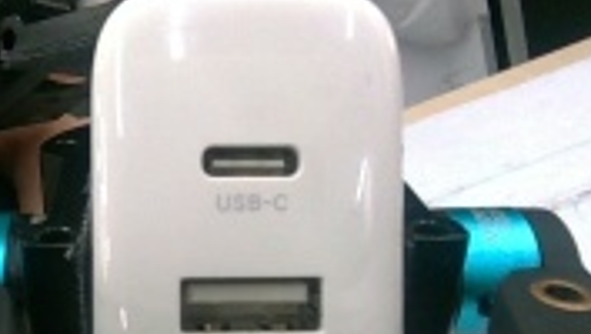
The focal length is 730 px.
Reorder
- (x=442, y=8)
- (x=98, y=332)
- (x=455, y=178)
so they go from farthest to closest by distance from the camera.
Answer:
1. (x=442, y=8)
2. (x=455, y=178)
3. (x=98, y=332)

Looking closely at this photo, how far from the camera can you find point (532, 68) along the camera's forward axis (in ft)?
2.145

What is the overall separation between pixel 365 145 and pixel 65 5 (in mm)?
53

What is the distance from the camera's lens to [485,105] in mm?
607

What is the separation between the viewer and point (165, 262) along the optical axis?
0.260 ft

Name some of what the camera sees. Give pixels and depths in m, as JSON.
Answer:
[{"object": "charger", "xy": [248, 238], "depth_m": 0.080}]

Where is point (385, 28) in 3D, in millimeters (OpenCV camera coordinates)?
(10, -15, 86)

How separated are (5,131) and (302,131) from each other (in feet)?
0.321

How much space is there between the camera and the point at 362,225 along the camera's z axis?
0.083m

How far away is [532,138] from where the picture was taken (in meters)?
0.528

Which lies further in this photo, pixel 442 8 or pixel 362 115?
pixel 442 8

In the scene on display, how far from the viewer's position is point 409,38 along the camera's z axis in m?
1.939

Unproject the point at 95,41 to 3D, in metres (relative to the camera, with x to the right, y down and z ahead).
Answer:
(-0.027, -0.017, 0.096)

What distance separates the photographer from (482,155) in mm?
524

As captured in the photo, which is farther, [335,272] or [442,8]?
[442,8]

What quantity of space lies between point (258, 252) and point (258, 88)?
0.018 meters

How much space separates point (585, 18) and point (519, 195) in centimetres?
164.4

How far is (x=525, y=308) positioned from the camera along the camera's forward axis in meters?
0.078
